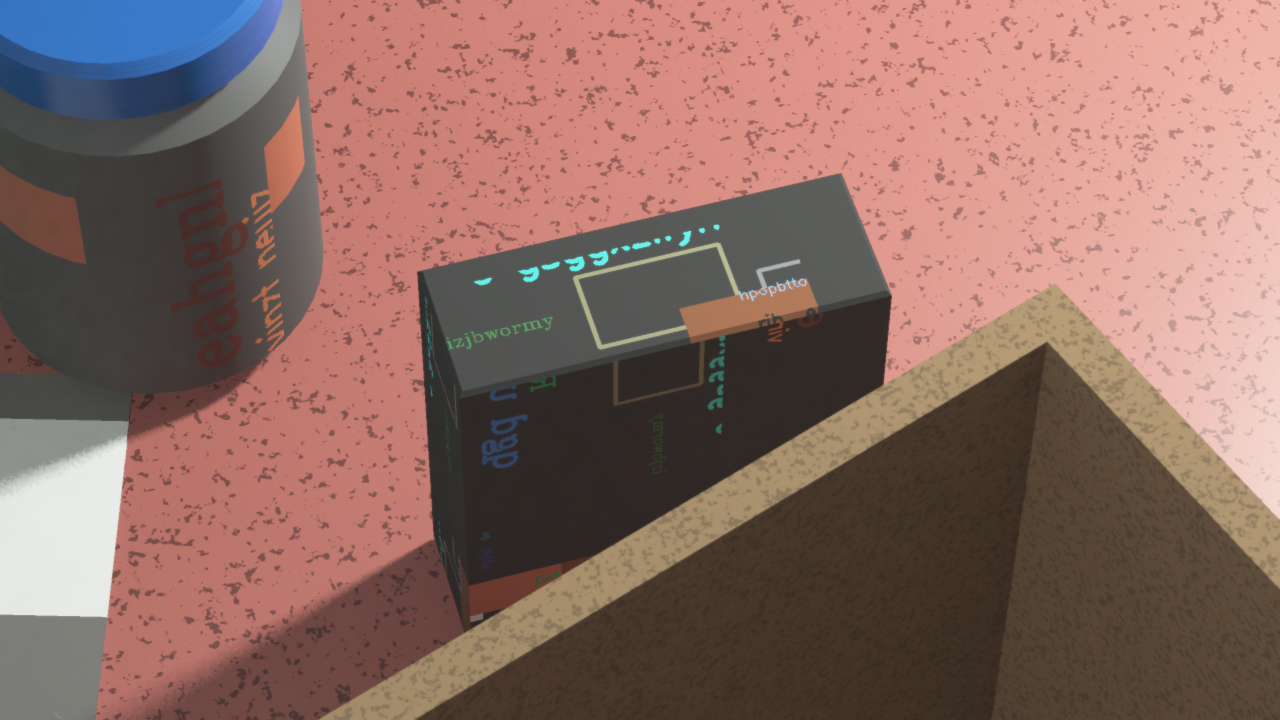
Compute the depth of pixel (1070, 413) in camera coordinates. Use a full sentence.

Relative to the camera, pixel (1070, 413) sits at a depth of 54.0 cm.

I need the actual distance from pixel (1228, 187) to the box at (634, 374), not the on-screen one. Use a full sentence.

From pixel (1228, 187) to the box at (634, 374) it is 17.4 cm.

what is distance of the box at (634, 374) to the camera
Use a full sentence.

In camera coordinates, the box at (634, 374) has a depth of 70.6 cm.

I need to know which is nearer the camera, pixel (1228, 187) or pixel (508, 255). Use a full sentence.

Between pixel (1228, 187) and pixel (508, 255), the one more in the foreground is pixel (508, 255).

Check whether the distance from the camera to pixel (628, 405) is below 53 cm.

No.

